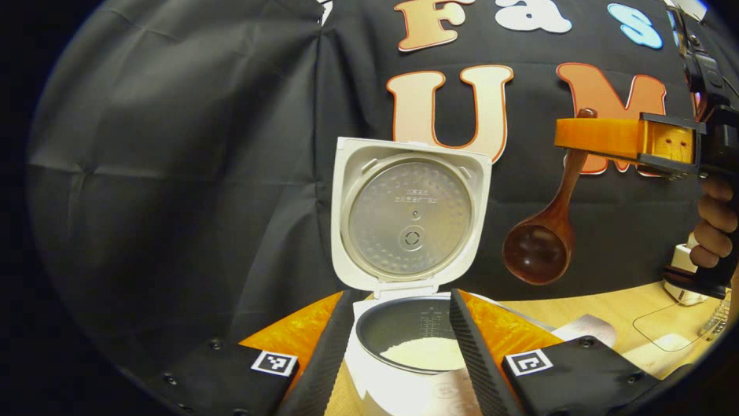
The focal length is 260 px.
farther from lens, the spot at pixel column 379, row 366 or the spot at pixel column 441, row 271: the spot at pixel column 441, row 271
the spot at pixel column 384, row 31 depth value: 625 mm
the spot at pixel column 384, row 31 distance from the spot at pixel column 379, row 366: 918 mm
